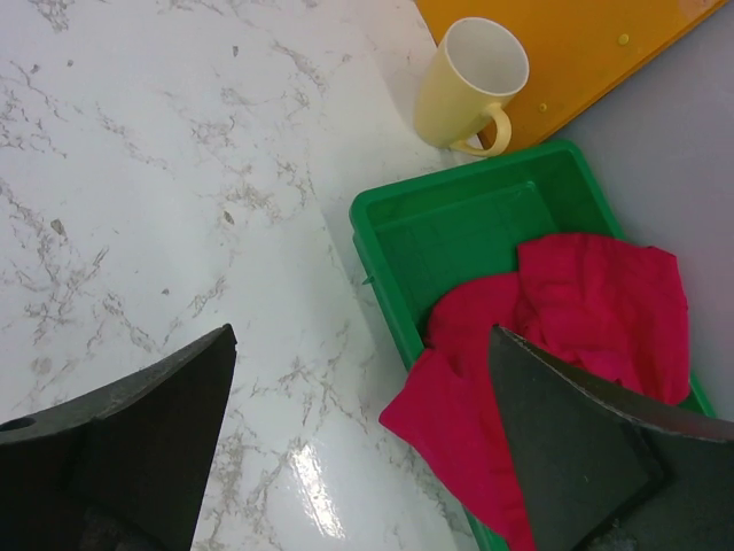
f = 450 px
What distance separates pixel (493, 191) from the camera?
46.0 cm
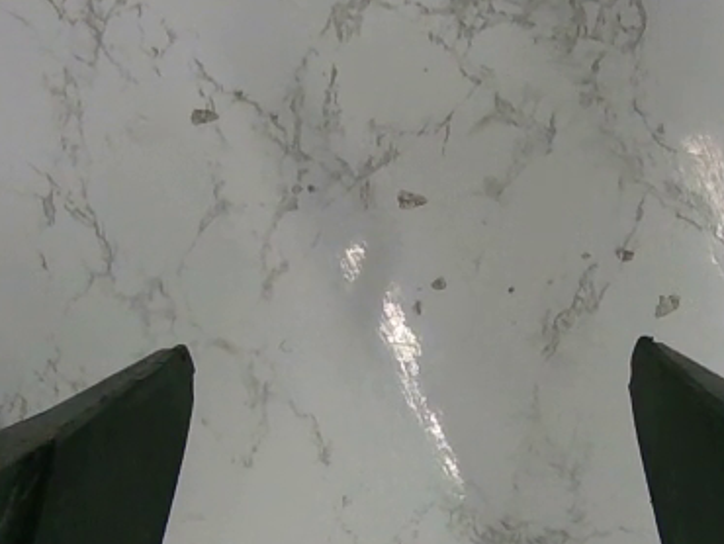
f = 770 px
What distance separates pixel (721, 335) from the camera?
27.9 cm
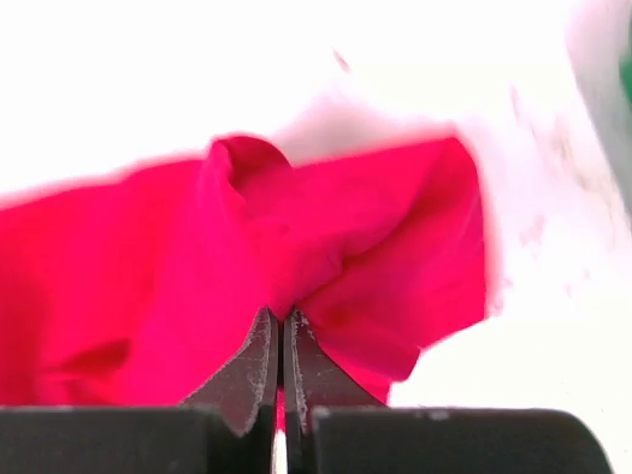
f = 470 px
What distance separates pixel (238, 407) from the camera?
7.4 cm
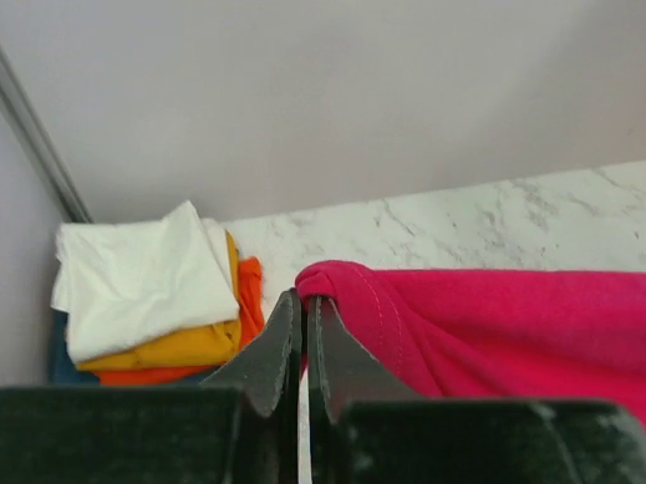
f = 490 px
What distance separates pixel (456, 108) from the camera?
78.2 cm
